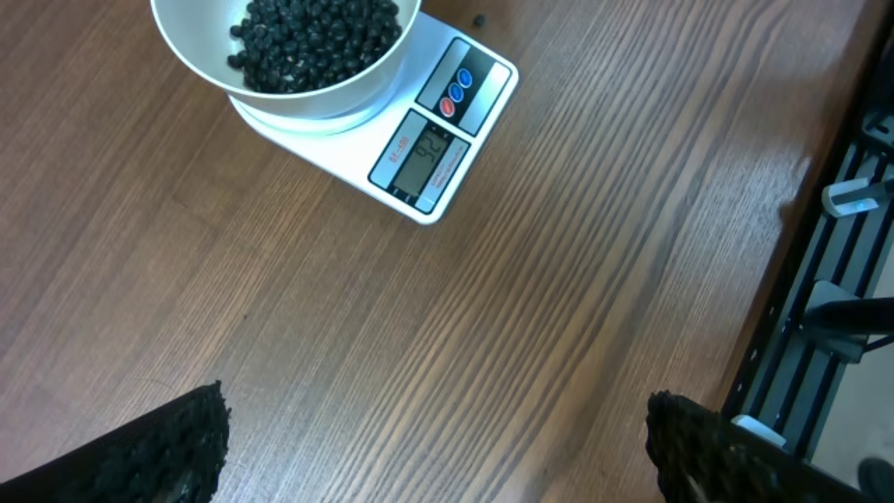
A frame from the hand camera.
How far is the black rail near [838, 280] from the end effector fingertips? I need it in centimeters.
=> 39.1 cm.
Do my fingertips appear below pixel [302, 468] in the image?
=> No.
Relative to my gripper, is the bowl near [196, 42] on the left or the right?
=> Left.
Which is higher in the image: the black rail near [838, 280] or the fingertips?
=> The black rail near [838, 280].
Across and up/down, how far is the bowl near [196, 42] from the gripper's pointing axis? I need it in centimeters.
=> Left by 16.3 cm, then up by 6.7 cm.
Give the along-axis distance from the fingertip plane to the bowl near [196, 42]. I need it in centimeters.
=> 24.9 cm.
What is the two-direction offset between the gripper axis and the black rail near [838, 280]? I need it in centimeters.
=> Right by 30.0 cm, then down by 9.8 cm.
